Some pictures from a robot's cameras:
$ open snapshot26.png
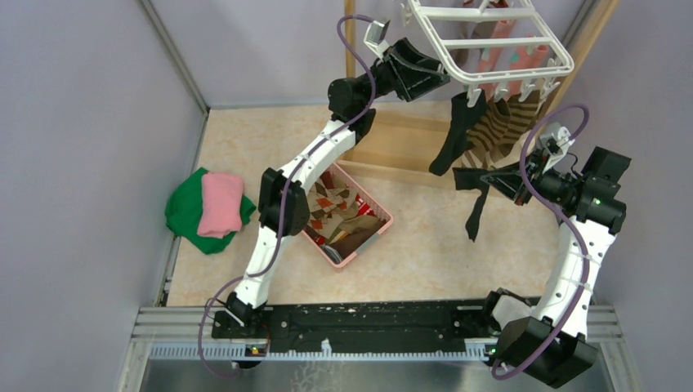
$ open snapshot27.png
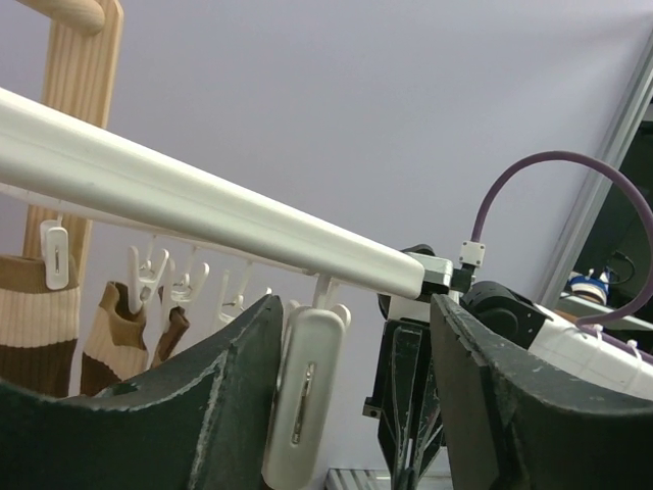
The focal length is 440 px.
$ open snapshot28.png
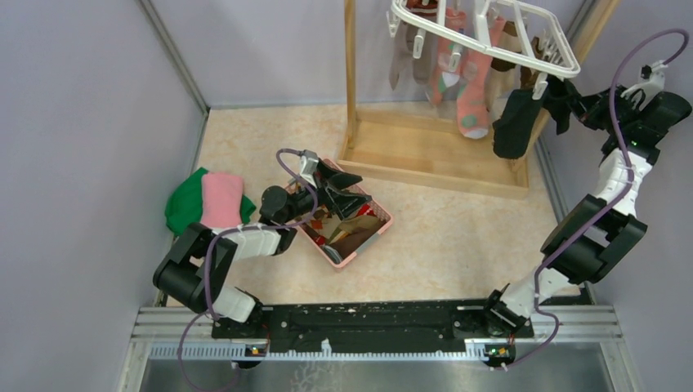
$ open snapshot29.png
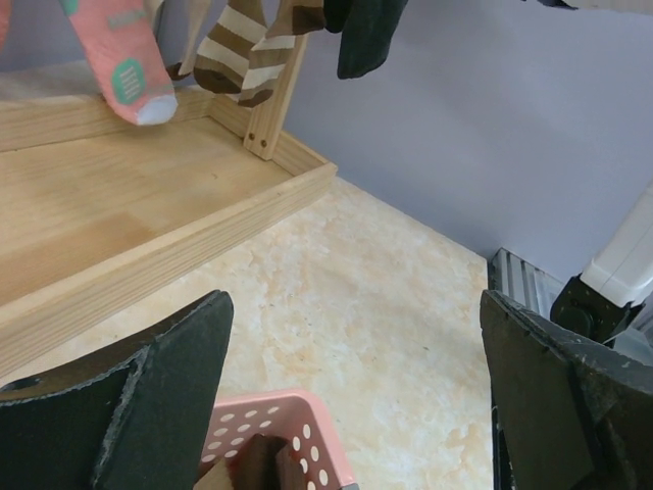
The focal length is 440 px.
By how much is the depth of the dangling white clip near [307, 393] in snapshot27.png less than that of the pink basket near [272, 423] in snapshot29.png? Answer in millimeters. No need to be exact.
159 mm.
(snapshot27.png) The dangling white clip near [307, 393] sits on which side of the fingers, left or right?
Left.
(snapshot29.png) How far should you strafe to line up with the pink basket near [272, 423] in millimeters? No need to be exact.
Left: 53 mm.
